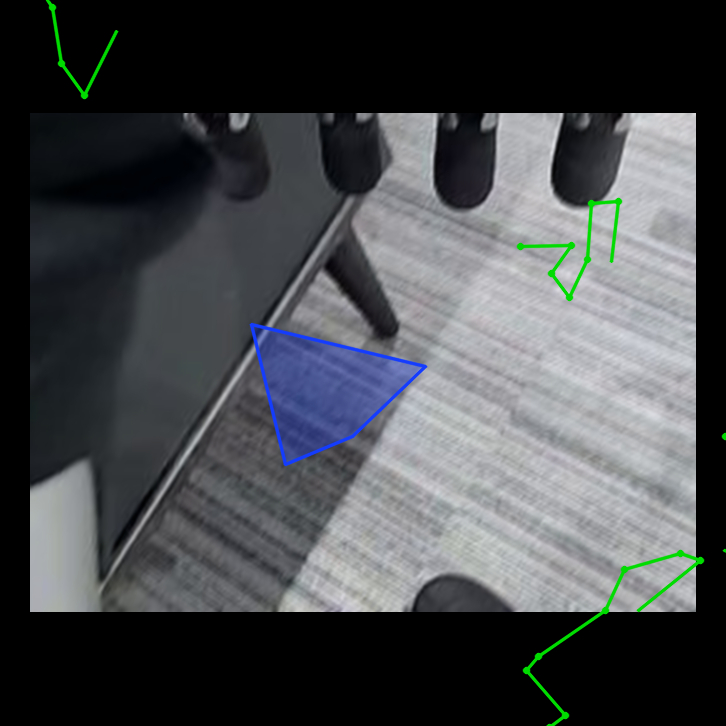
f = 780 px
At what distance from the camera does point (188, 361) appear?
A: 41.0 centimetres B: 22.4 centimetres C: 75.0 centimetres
A: 41.0 centimetres

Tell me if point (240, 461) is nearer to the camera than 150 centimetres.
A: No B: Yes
B: Yes

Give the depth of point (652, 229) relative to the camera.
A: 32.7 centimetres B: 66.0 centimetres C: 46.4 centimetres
B: 66.0 centimetres

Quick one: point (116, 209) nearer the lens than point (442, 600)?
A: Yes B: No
A: Yes

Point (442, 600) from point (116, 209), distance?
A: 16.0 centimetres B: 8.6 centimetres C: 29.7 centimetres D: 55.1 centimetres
D: 55.1 centimetres

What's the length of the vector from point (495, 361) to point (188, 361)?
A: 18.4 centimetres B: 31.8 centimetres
B: 31.8 centimetres

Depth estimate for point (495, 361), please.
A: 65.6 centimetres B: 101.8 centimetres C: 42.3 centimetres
A: 65.6 centimetres

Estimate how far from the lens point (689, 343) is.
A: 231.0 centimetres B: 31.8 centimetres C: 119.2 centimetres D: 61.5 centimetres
D: 61.5 centimetres

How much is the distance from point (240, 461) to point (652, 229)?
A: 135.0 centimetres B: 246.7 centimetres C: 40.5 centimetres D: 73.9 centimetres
C: 40.5 centimetres

